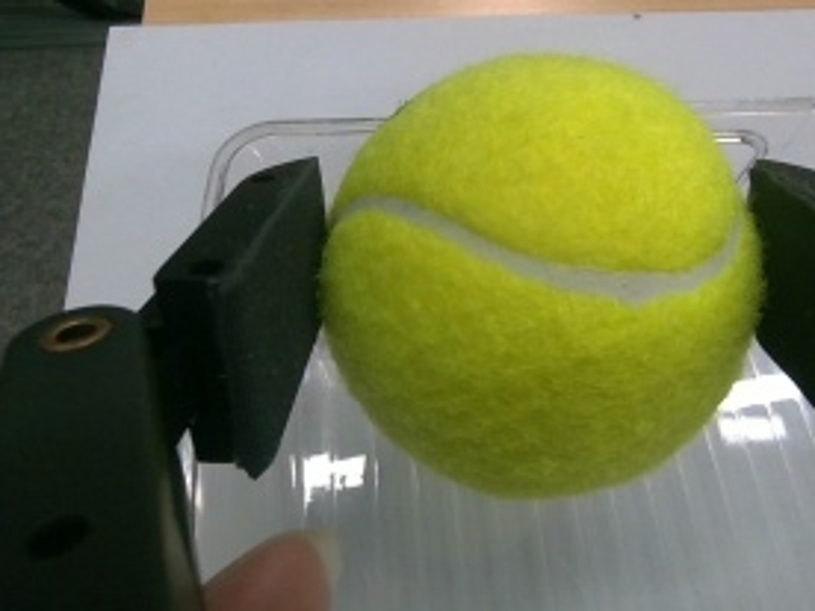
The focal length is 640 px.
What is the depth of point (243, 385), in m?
0.073
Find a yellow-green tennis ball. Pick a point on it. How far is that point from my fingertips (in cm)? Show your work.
Where the fingertips would meet: at (521, 232), depth ≈ 10.8 cm
Yellow-green tennis ball: at (541, 278), depth ≈ 6.5 cm
Forward = object depth - fingertip depth = 6.5 - 10.8 = -4.3 cm
Right of the fingertips ≈ 0.0 cm
Down from the fingertips ≈ 0.7 cm
Distance = √(forward² + right² + down²) = √((-4.3)² + 0.0² + 0.7²) = 4.4 cm
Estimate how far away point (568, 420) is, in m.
0.071
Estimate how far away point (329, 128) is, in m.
0.126
